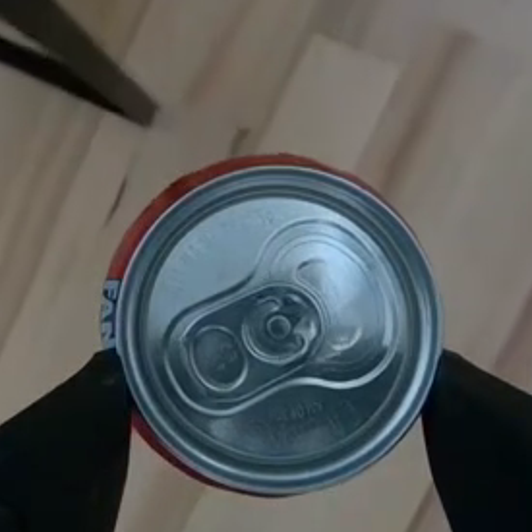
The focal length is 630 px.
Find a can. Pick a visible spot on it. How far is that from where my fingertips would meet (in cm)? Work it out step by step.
Where the fingertips would meet: pixel (279, 386), depth: about 11.0 cm
Can: pixel (269, 308), depth: about 10.4 cm
Ahead = object depth - fingertip depth = 10.4 - 11.0 = -0.6 cm
Right of the fingertips: about -0.2 cm
Down from the fingertips: about -1.4 cm
Total distance = sqrt(ahead^2 + right^2 + down^2) = sqrt((-0.6)^2 + (-0.2)^2 + (-1.4)^2) = 1.5 cm
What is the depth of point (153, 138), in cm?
28.0
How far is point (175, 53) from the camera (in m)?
0.277
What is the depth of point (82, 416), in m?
0.079
